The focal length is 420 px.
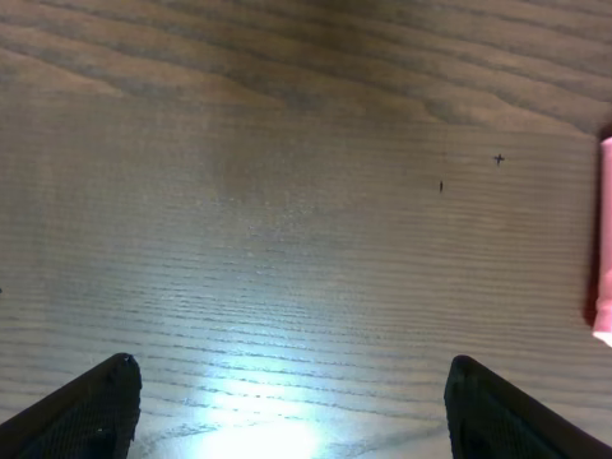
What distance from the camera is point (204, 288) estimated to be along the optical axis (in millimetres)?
230

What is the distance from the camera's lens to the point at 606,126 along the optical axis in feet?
0.826

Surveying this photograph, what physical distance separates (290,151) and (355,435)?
17.3 cm

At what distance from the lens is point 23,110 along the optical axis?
0.688ft

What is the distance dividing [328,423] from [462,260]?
12.5 centimetres

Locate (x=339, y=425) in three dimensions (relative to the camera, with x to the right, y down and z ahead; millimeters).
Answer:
(20, 117, 247)

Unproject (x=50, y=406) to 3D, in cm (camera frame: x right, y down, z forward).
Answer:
(-4.3, 2.9, 6.7)

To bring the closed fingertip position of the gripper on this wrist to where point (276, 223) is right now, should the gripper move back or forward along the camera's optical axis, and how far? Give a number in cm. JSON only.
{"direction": "forward", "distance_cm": 13.7}

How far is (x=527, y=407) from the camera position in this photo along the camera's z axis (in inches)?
2.75

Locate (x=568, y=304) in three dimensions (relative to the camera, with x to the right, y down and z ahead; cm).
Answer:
(16.0, 4.6, 25.9)

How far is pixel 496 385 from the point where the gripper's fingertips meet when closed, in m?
0.044

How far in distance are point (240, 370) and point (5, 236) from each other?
148 mm

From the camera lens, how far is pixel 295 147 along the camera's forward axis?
0.230 metres

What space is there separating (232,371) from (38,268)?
0.121 metres

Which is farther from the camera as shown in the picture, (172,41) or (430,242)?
(430,242)

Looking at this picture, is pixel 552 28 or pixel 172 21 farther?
pixel 552 28

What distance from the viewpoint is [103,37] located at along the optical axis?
0.212 m

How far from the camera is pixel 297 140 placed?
230mm

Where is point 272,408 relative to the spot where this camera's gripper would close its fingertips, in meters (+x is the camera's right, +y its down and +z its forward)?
(-0.015, 0.071, 0.146)

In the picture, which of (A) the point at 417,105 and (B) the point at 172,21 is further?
(A) the point at 417,105

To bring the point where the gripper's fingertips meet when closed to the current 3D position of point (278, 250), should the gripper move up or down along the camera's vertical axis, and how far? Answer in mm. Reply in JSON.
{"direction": "up", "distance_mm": 22}

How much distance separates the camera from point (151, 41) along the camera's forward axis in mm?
215

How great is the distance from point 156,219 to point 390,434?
18.8 cm

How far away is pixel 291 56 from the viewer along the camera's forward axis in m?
0.225

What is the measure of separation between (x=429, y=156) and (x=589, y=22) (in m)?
0.122
